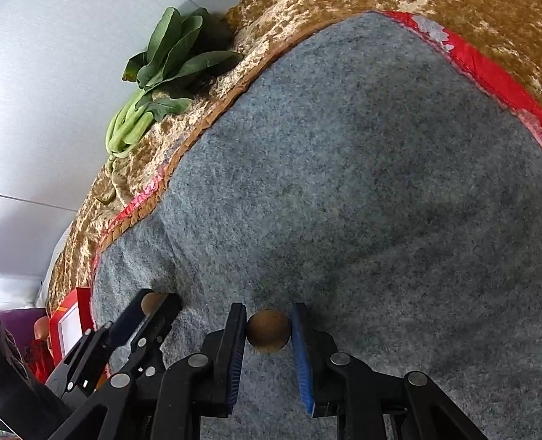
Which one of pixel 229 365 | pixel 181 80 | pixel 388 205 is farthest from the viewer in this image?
pixel 181 80

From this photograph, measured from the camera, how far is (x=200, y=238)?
150 mm

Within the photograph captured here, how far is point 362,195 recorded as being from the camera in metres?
0.10

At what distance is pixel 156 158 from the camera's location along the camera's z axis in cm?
22.8

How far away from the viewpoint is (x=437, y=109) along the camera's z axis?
0.282ft

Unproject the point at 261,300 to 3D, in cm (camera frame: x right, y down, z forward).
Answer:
(-0.5, 4.3, 13.1)

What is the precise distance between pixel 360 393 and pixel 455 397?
4.9cm

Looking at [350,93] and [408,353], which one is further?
[350,93]

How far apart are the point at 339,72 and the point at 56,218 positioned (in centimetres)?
50.1

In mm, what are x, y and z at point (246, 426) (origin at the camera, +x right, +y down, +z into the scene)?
(-14, 119, 115)

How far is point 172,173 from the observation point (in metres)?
0.18

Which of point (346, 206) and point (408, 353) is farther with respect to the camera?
point (346, 206)

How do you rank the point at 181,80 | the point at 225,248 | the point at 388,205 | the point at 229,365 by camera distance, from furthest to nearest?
the point at 181,80 → the point at 225,248 → the point at 388,205 → the point at 229,365

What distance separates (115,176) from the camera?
0.26 metres

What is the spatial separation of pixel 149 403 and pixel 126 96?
29.5 centimetres

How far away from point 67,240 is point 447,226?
528 mm

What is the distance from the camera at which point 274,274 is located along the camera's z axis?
0.13 m

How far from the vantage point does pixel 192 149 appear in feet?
0.53

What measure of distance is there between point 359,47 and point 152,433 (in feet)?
0.54

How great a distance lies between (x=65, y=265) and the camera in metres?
0.35

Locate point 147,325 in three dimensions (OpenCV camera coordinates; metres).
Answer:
(-0.086, 0.072, 0.153)

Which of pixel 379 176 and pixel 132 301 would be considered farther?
pixel 132 301

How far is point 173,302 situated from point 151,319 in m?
0.02
